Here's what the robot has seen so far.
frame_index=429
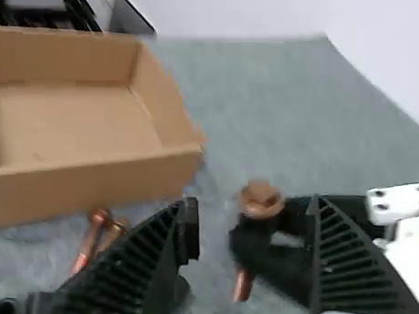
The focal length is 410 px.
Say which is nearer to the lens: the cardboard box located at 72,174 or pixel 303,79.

The cardboard box located at 72,174

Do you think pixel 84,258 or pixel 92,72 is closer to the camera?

Pixel 84,258

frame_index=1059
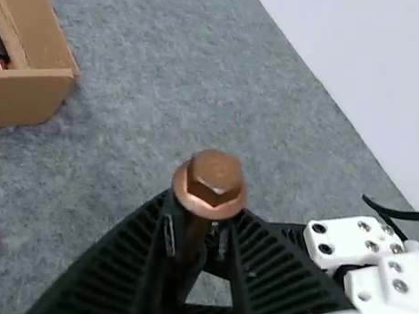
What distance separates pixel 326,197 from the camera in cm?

Roughly 53.5 centimetres

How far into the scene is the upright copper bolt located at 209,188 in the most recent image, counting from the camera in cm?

Roughly 11.5 centimetres

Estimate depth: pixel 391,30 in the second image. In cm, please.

Roughly 55.8 centimetres

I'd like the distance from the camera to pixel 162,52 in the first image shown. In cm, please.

Roughly 62.9 centimetres

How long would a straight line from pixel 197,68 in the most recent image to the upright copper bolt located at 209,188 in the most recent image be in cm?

Roughly 48.4 centimetres

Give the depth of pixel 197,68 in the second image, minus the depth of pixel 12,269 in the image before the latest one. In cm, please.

26.0 centimetres

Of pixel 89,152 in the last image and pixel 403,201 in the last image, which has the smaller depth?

Pixel 89,152 in the last image

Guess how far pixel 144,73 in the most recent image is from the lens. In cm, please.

Roughly 51.6 centimetres

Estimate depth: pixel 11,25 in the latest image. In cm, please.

Roughly 39.4 centimetres

